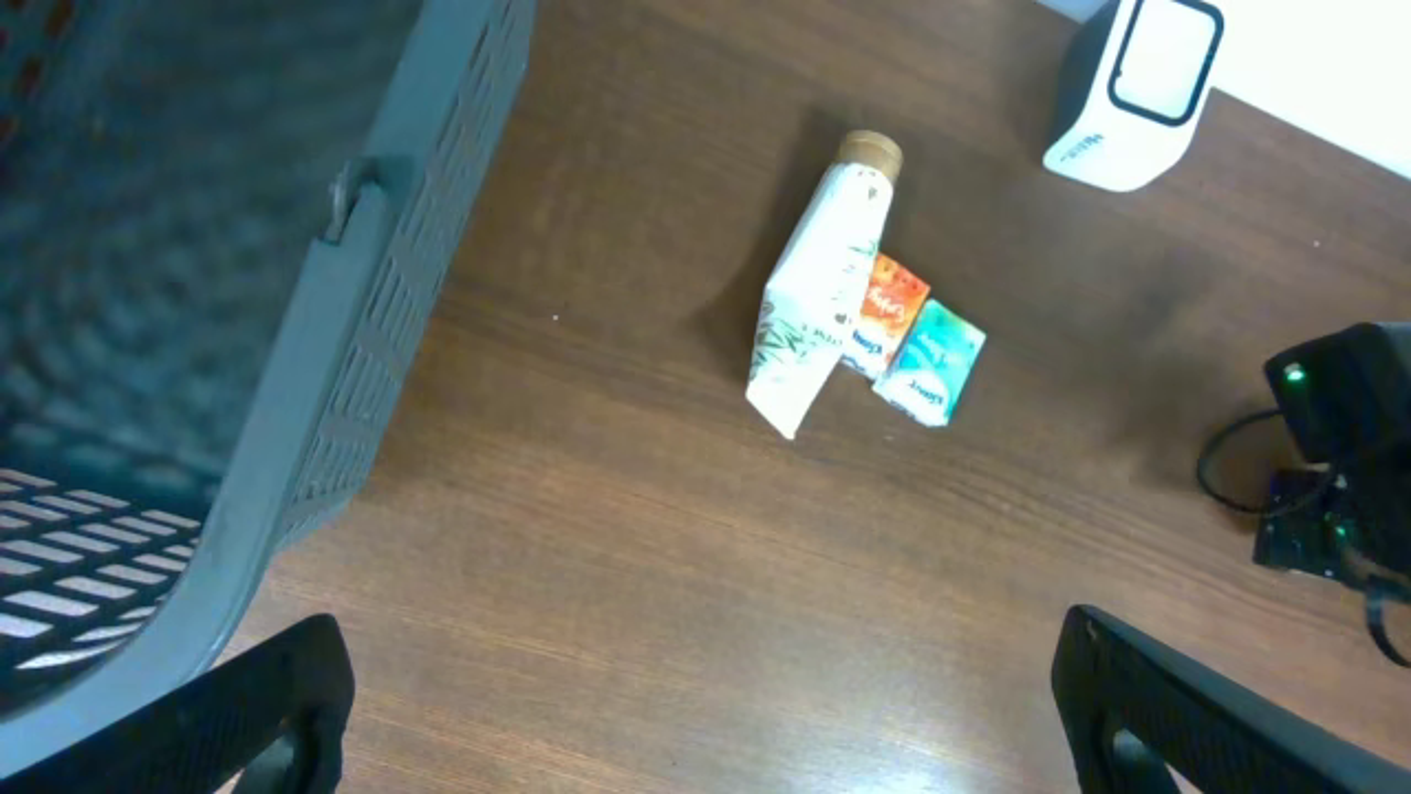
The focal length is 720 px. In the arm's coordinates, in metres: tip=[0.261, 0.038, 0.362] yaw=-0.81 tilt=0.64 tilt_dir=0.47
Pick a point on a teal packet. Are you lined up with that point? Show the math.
Teal packet: pixel (922, 382)
Spot straight below the gripper: (584, 537)
Offset right in the picture ~ 0.222 m
Offset up in the picture ~ 0.105 m
Picture right, in the arm's axes = (cos(yaw), sin(yaw)) = (cos(-0.81), sin(-0.81)) = (0.689, -0.724)
Picture up, in the arm's axes = (-sin(yaw), cos(yaw)) = (0.724, 0.689)
Move = offset right * picture right + offset up * picture up = 0.222 * (0.689, -0.724) + 0.105 * (0.724, 0.689) = (0.229, -0.088) m
New position = tip + move = (0.261, 0.038) + (0.229, -0.088) = (0.490, -0.050) m
Distance to move = sqrt(0.229**2 + (-0.088)**2) = 0.245 m
Lined up (within 0.02 m)? 0.245 >= 0.02, so no
